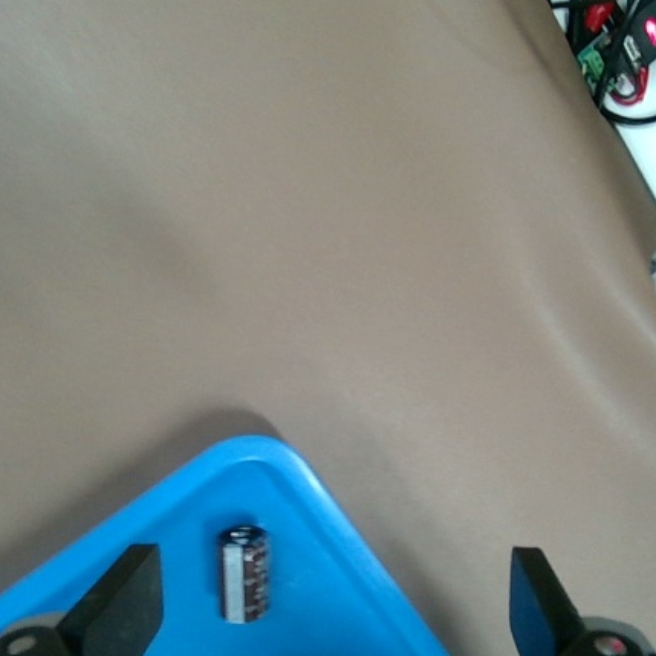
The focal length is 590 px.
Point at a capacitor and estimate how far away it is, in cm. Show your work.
Pixel: (243, 546)
Endpoints: (243, 526), (243, 623)
Size in pixels = 623 − 526 = 97 px
Actual size ≈ 5.7 cm
Distance from the camera = focal length × actual size ÷ size in pixels = 590 × 5.7 ÷ 97 = 34.7 cm
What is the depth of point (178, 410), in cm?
33.5
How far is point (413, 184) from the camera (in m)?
0.354
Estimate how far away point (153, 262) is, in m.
0.321
